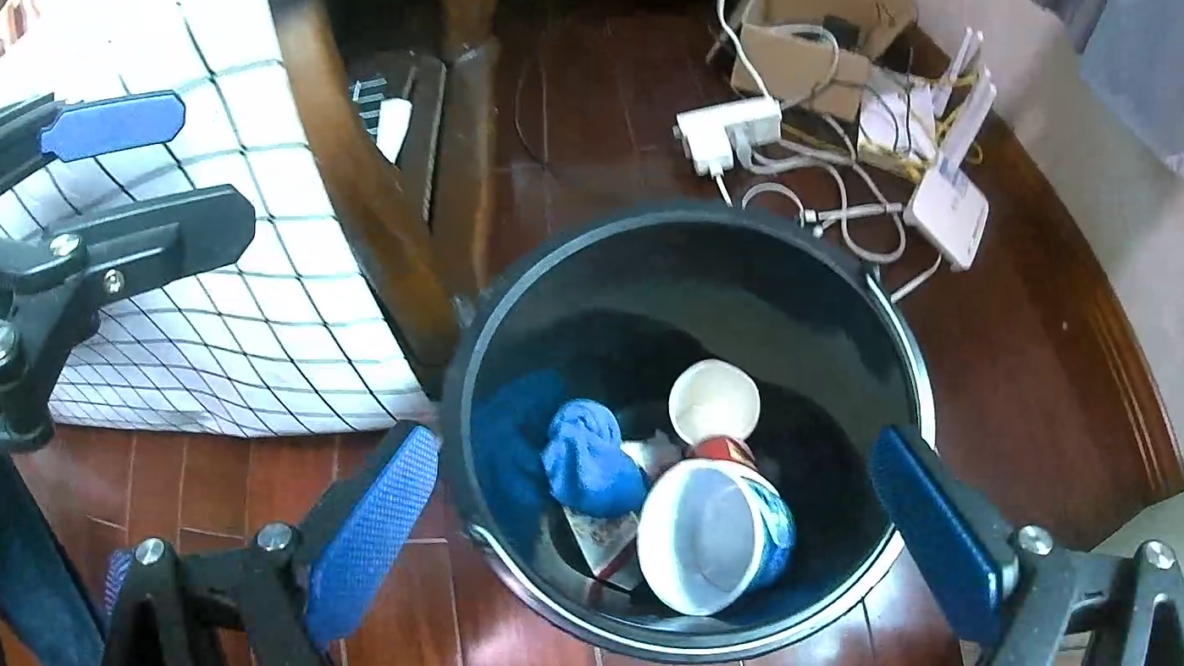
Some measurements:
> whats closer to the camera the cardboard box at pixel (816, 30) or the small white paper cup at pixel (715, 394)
The small white paper cup.
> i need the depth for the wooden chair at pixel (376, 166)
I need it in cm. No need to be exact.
Around 24 centimetres.
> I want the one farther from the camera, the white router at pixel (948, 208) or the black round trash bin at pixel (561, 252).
The white router.
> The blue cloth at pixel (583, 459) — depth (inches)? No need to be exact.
Around 13 inches.
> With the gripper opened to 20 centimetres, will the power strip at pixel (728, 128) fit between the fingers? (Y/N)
Y.
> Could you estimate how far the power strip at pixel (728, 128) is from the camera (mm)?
Around 630 millimetres.
